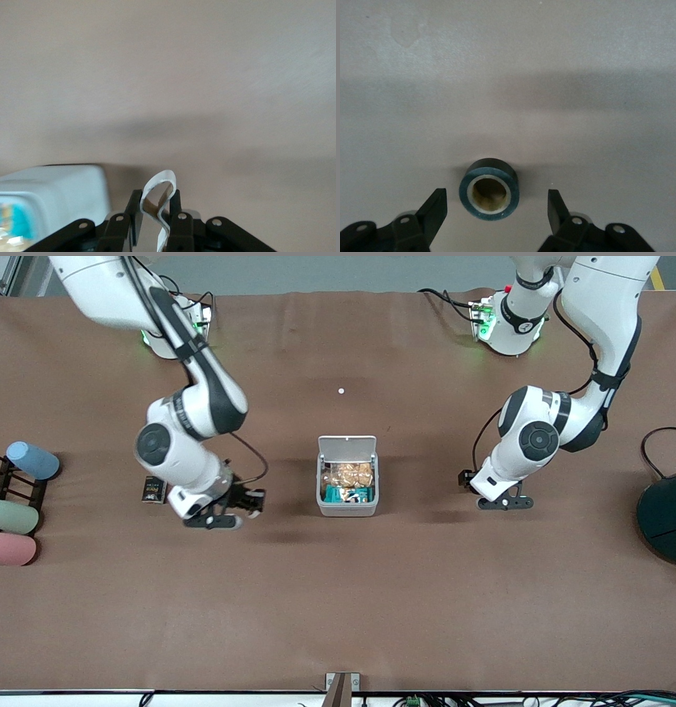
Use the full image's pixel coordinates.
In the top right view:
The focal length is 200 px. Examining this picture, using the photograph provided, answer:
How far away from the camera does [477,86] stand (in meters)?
0.17

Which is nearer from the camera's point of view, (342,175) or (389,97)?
(389,97)

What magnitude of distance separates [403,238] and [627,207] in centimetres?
19.2

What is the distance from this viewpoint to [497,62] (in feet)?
0.53

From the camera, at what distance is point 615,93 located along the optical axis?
16.4 cm

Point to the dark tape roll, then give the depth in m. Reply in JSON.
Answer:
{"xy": [489, 189], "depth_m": 0.190}

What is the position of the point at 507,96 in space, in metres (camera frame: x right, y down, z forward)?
(-0.002, -0.026, 0.168)

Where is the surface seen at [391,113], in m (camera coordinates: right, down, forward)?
(-0.103, -0.013, 0.175)

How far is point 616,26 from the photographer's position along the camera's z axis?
0.494ft

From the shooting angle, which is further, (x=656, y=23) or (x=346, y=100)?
(x=346, y=100)

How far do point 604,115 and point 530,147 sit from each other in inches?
2.68

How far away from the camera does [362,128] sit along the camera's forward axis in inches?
7.09

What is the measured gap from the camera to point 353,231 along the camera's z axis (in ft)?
0.32

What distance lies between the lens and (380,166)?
0.622 ft

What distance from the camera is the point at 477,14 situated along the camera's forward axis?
152 millimetres

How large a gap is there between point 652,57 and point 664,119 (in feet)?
0.17

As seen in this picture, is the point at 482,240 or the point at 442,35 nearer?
the point at 442,35

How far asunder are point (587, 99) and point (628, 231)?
3.95 inches
